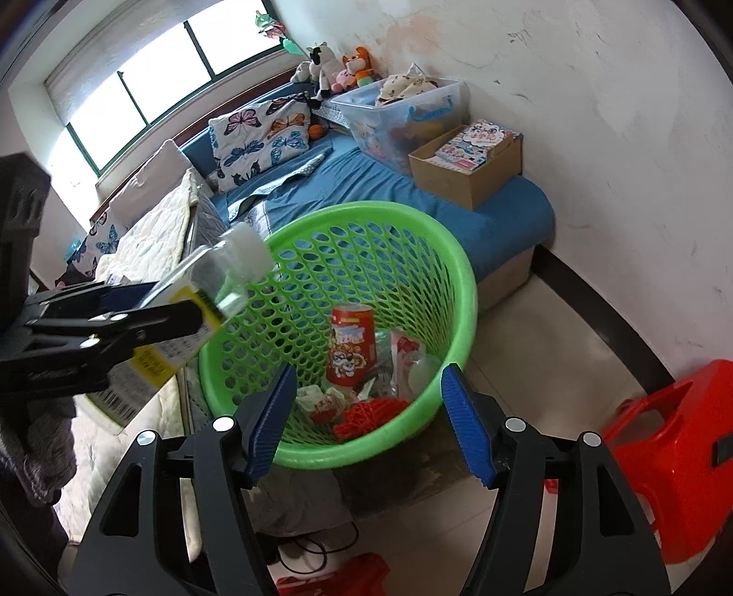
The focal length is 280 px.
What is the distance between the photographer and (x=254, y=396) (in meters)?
0.09

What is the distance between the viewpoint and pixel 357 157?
3.297ft

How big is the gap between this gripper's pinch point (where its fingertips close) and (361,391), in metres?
0.25

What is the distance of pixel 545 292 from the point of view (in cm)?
82.8

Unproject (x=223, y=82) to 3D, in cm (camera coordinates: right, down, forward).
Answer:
(-114.3, -167.4, 152.1)

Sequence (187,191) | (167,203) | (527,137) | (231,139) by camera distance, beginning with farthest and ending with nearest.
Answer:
1. (231,139)
2. (527,137)
3. (167,203)
4. (187,191)

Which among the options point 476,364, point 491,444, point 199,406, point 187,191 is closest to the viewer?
point 491,444

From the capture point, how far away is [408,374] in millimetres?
354

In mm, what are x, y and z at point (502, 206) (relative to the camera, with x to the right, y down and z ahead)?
(337, -225, 631)

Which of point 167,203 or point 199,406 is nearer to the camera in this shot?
point 199,406

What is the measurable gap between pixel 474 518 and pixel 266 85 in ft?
7.86

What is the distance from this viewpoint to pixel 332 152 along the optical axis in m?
1.13

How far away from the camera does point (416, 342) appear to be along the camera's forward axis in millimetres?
384

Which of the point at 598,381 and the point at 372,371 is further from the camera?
the point at 598,381

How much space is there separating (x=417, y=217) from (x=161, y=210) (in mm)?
586

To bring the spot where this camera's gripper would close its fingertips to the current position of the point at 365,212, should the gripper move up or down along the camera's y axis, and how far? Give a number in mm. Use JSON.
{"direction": "up", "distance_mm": 129}

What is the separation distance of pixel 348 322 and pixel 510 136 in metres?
0.65

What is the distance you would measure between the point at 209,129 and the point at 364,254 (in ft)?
5.08

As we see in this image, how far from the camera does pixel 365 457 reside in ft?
0.50

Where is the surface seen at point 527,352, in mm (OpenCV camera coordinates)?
(473, 170, 738)

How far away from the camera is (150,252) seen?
387 mm

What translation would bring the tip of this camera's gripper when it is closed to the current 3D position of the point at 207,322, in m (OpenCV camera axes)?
(-0.091, -0.021, 0.009)

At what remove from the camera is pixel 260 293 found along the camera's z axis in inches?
12.85

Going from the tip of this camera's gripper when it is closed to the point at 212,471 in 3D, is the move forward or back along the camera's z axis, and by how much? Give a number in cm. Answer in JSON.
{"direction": "back", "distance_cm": 7.5}

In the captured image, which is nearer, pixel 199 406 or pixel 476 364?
pixel 199 406

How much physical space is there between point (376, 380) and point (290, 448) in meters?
0.19

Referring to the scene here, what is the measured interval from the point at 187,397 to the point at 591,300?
95.1cm
